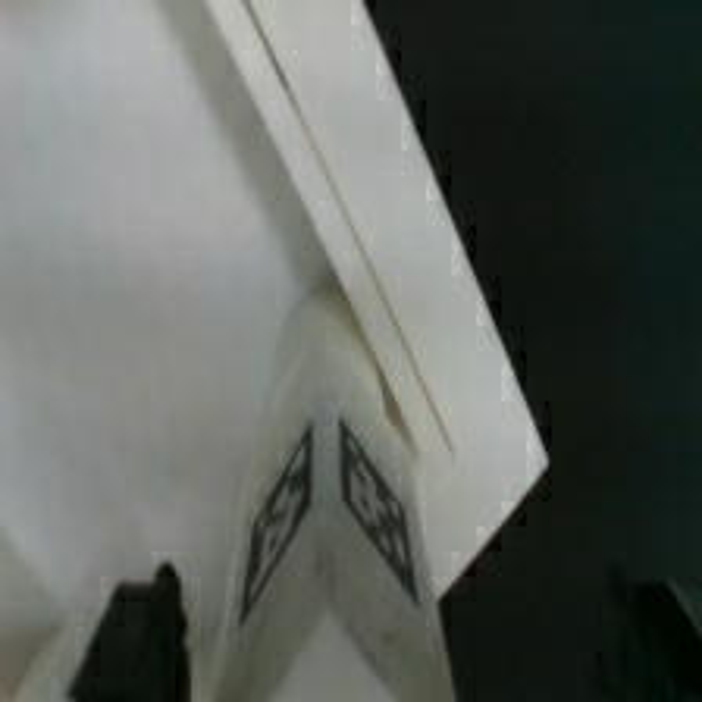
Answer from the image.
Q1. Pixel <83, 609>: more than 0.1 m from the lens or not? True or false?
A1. True.

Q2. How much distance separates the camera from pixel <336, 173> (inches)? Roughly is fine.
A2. Roughly 5 in.

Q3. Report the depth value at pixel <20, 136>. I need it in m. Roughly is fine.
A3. Roughly 0.14 m.

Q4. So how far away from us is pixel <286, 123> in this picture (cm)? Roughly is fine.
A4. Roughly 12 cm.

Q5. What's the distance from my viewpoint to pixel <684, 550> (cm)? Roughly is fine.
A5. Roughly 19 cm.

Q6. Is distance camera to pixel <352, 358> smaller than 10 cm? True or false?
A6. False.

